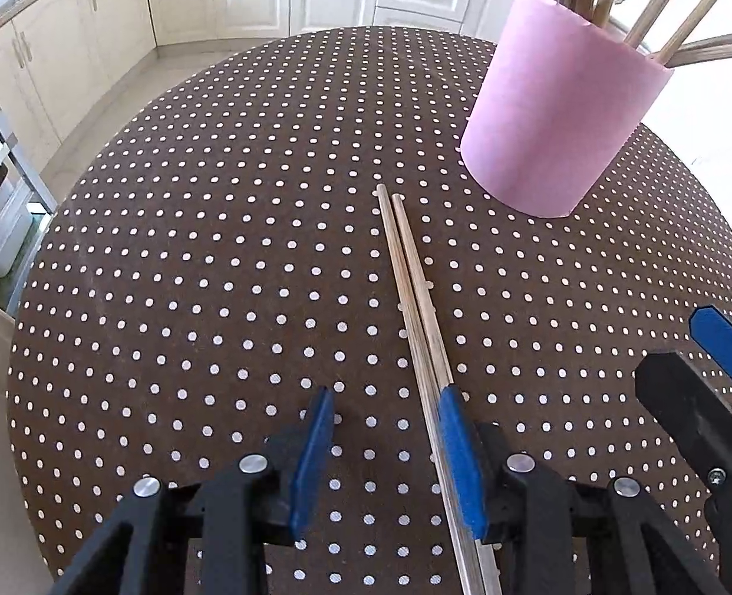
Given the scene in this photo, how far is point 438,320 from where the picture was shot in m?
0.159

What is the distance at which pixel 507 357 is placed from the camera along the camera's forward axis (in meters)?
0.154

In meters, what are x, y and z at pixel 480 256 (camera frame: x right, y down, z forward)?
(0.057, -0.021, 0.177)

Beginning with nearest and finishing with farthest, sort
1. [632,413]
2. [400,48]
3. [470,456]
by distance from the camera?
[470,456] → [632,413] → [400,48]

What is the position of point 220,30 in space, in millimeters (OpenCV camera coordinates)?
(-739, -1318, 1343)

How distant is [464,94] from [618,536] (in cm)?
28.8

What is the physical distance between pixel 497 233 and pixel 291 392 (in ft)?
0.431

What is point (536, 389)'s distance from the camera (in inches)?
5.83

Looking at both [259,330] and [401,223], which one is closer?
[259,330]

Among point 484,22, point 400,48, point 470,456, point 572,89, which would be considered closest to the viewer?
point 470,456

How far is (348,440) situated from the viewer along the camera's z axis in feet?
0.438

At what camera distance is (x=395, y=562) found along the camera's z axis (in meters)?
0.108

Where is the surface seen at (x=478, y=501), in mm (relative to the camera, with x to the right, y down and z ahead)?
(24, 44, 68)

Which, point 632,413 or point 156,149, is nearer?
point 632,413

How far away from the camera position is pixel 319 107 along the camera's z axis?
0.222 m

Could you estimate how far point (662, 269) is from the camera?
194mm

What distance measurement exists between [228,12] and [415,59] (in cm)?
166.6

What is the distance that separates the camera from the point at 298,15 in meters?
1.282

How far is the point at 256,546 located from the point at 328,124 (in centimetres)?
22.3

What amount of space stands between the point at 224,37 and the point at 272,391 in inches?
76.74

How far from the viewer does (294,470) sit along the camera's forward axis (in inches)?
2.93

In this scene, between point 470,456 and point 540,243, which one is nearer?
point 470,456

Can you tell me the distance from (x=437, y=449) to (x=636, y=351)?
131 millimetres
